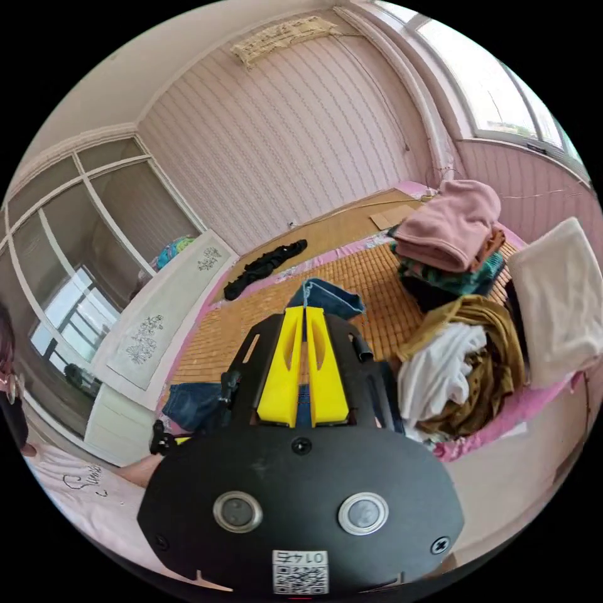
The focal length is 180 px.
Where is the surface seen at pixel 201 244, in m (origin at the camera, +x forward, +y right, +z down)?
(1.595, -1.067, -0.667)

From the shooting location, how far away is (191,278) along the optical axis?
141.8 centimetres

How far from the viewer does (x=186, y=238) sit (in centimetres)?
158.8

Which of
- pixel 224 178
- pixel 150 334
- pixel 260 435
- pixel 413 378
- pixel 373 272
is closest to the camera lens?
pixel 260 435

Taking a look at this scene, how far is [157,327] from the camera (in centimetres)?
105.2

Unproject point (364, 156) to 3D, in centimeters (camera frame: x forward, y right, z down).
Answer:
(114.5, 53.8, -133.5)

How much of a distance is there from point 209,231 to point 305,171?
1217 mm

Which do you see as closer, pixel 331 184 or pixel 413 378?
pixel 413 378

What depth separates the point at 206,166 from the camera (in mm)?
1269

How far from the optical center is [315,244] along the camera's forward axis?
3.866 ft

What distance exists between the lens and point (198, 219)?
1.678 m

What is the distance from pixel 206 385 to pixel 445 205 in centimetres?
113.9

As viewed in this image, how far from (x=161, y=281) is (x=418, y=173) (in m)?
2.470

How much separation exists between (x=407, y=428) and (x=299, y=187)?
5.973 ft

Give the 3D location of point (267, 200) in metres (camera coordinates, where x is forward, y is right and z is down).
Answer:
(1.543, -0.352, -1.071)

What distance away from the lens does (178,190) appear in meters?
1.423

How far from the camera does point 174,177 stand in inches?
52.02

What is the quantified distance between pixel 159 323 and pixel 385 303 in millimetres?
1473

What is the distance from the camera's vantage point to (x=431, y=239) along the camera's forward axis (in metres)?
0.321

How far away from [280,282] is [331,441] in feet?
3.367

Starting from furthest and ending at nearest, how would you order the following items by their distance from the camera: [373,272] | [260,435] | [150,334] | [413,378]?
[150,334] → [373,272] → [413,378] → [260,435]

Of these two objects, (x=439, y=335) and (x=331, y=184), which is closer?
(x=439, y=335)

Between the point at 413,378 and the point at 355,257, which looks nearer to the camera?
the point at 413,378
